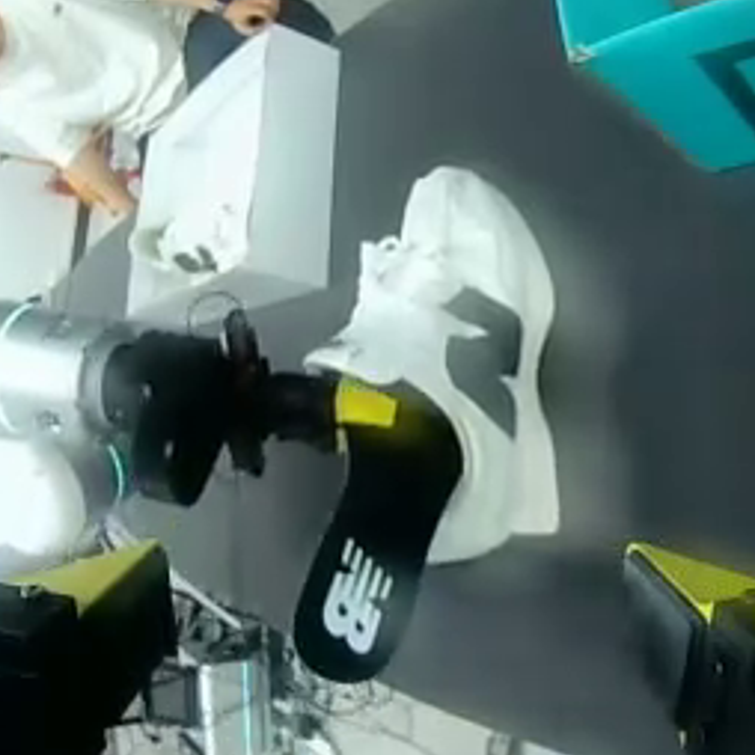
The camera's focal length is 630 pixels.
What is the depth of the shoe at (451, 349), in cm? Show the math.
True span: about 22.7 cm
Opposite edges: (385, 243), (558, 520)
Span in the image = sqrt((558 - 385)^2 + (520 - 243)^2) = 327 px
Distance from the camera = focal length * true span / span in the image = 630 * 22.7 / 327 = 43.7 cm
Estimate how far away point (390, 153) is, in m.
0.595
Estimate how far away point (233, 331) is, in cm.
38.0
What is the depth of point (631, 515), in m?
0.371
